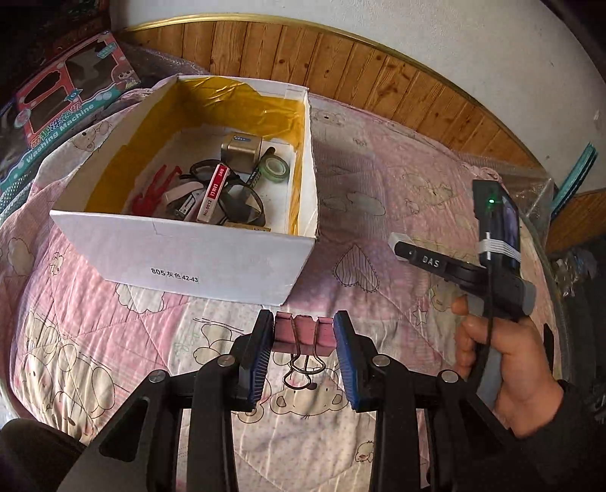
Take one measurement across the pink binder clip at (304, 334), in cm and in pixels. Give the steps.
True span: about 2.2 cm
Opposite edges: (302, 355), (306, 315)
Apparent span = sqrt((306 - 302)^2 + (355 - 315)^2) = 40 px
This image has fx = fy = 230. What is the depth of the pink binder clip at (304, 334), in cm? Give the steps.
Distance = focal length * true span / apparent span = 230 * 2.2 / 40 = 12.7 cm
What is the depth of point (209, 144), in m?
0.339
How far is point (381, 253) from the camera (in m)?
0.312
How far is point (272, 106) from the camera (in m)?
0.328
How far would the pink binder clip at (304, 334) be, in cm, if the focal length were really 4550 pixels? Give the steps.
Distance = focal length * true span / apparent span = 4550 * 2.2 / 40 = 250.2 cm
